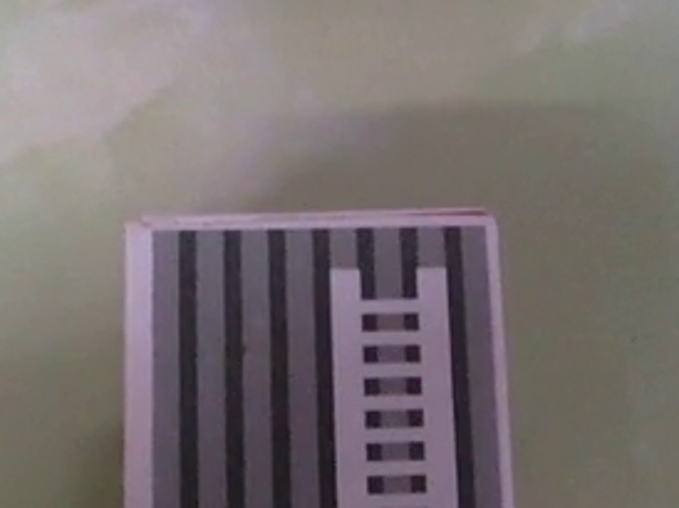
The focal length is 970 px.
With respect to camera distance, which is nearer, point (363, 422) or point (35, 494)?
point (363, 422)

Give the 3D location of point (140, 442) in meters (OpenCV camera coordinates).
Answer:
(-0.013, 0.013, 0.065)

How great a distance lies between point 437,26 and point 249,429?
6.1cm

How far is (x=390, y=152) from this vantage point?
0.107m

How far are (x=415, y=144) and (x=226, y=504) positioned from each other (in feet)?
0.178

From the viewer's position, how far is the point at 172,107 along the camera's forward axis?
0.106 meters

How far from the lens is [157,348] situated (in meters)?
0.066

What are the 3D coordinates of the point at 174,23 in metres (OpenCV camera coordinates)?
(-0.019, -0.026, 0.108)

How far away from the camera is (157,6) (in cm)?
10.8

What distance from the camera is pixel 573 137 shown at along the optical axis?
0.359 feet

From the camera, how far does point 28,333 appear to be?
10.1 cm

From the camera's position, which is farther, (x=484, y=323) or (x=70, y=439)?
(x=70, y=439)

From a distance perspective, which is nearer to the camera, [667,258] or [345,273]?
[345,273]

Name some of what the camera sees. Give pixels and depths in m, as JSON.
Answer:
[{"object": "ladder-topped toy", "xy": [315, 432], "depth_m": 0.066}]

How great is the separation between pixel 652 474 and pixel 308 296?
0.054 meters

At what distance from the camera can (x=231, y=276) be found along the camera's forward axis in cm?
6.7

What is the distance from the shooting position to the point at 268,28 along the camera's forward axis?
10.8cm

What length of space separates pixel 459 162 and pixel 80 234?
42 mm
